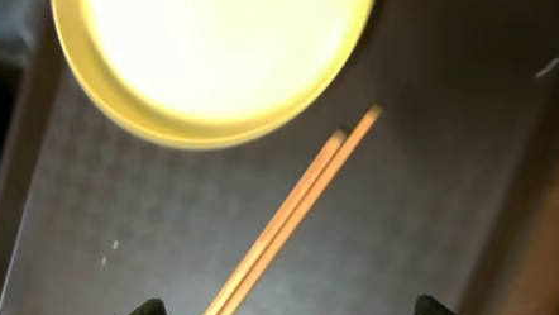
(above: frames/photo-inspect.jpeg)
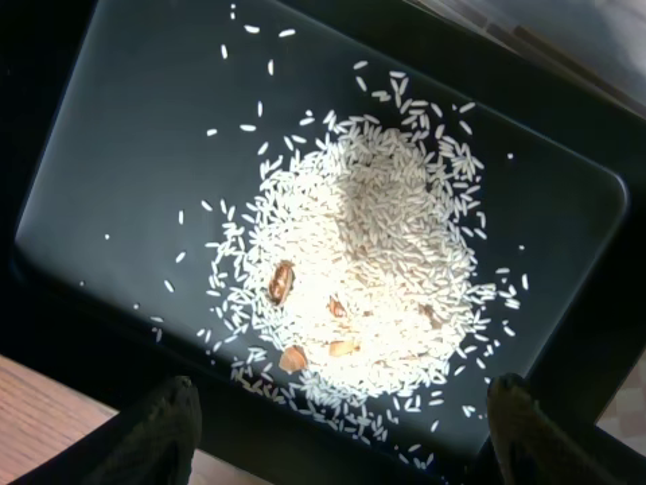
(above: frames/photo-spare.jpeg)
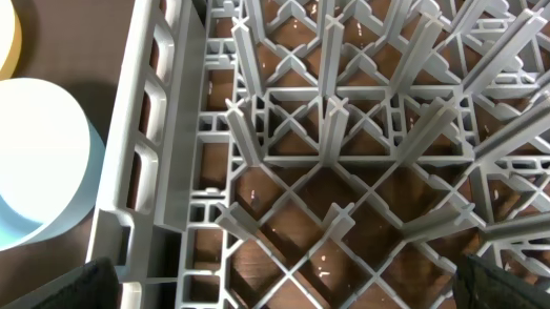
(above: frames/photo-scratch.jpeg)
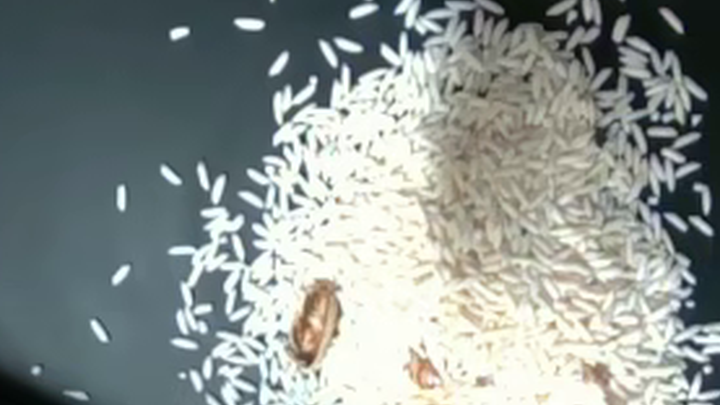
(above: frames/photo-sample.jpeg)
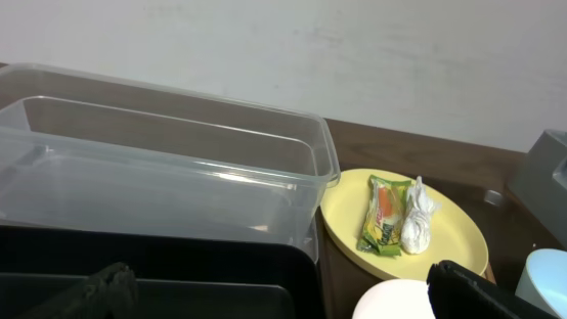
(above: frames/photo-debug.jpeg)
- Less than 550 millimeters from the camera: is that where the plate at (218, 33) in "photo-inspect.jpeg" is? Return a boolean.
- true
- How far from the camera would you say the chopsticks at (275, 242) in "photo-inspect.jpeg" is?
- 240 millimeters
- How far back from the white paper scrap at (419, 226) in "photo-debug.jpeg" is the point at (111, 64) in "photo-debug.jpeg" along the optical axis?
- 223 millimeters
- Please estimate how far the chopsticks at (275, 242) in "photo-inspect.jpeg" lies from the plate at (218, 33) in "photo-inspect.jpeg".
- 127 millimeters
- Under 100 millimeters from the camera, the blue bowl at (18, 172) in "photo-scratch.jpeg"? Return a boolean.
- false
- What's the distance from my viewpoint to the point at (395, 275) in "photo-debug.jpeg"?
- 320 millimeters
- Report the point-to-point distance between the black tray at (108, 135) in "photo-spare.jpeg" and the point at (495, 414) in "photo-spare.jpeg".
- 195 millimeters
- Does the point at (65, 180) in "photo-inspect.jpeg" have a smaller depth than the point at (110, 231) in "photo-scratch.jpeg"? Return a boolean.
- false
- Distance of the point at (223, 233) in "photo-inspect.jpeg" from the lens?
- 246 millimeters
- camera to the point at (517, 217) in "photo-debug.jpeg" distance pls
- 453 millimeters
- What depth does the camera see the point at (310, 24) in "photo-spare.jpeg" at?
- 186 millimeters
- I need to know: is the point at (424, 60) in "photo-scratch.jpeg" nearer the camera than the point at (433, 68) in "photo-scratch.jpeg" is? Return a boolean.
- true
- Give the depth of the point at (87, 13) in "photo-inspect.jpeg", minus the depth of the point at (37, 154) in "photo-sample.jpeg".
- 47 millimeters
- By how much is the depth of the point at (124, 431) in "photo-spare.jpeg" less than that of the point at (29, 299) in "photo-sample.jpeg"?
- 144 millimeters
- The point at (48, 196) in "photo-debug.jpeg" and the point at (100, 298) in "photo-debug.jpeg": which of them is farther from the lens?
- the point at (48, 196) in "photo-debug.jpeg"
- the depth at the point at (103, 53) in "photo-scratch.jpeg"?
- 306 millimeters
